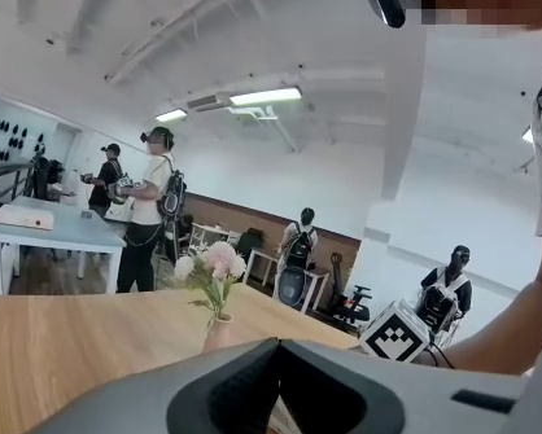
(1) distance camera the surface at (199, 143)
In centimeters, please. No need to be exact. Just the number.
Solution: 535
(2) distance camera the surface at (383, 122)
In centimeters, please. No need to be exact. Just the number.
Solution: 266
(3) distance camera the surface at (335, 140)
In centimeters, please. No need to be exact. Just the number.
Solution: 360
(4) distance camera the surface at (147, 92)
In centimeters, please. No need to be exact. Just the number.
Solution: 408
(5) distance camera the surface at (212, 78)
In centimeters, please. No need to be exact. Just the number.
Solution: 322
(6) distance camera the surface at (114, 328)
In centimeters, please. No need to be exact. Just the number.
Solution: 37
